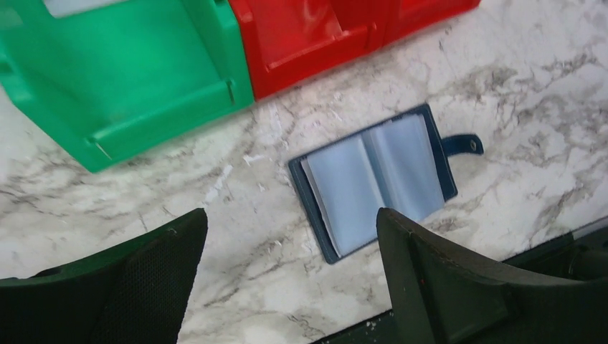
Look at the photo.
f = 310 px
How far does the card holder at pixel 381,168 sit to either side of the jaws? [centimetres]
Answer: 7.7 cm to the right to line up with the card holder at pixel 381,168.
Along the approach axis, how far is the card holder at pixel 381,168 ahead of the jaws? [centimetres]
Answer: 10.8 cm more.
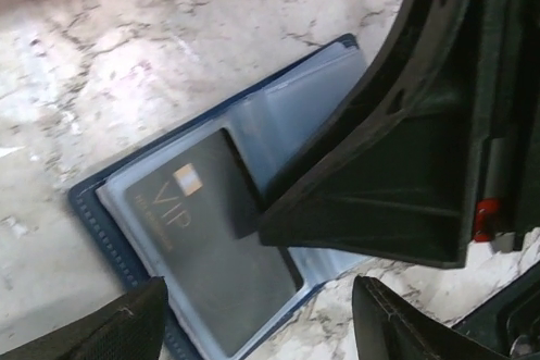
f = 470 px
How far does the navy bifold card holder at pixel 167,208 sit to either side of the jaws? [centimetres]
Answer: 3.7 cm to the left to line up with the navy bifold card holder.
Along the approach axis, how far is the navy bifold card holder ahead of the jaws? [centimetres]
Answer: 4.3 cm more.
